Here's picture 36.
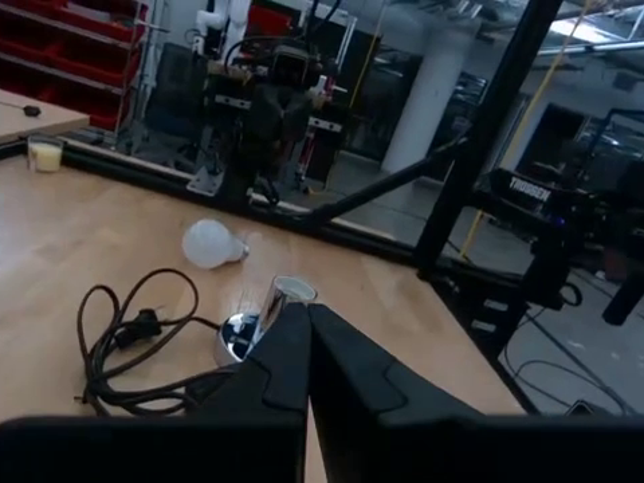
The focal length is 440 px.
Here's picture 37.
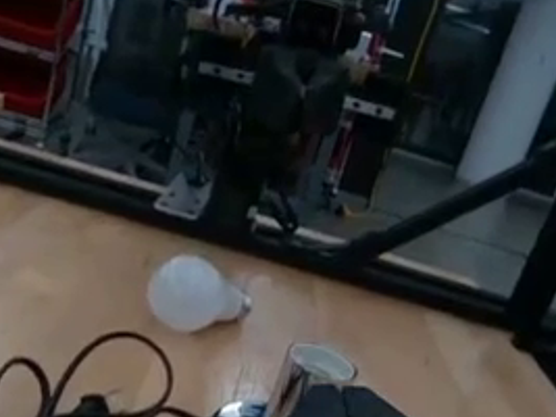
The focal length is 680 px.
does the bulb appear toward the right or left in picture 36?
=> left
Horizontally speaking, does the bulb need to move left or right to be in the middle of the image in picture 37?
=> right
